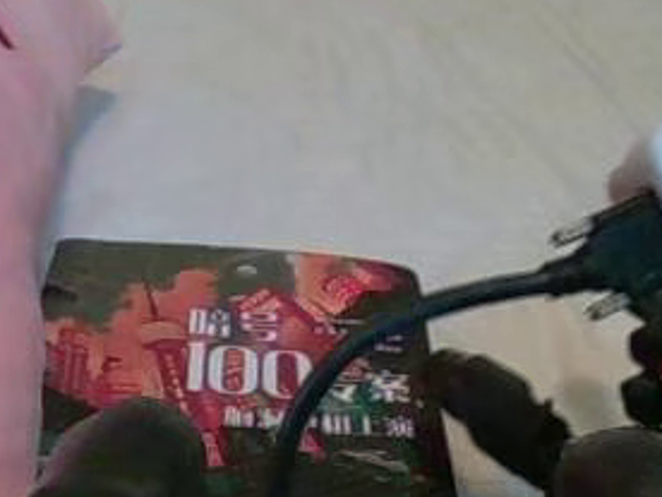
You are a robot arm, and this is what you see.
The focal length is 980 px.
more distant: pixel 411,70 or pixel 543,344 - pixel 411,70
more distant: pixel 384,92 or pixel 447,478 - pixel 384,92
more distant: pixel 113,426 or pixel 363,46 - pixel 363,46
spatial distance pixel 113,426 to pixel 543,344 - 0.306 metres
